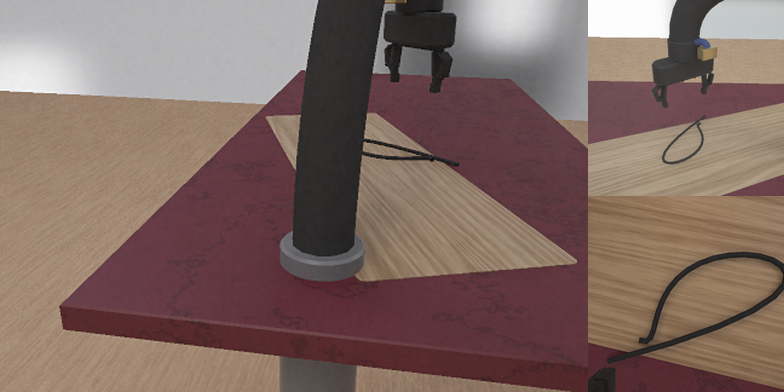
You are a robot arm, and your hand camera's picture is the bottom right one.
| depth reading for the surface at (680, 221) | 0.24 m. |
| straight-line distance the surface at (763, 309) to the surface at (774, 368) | 0.07 m. |
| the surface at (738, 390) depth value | 0.25 m. |
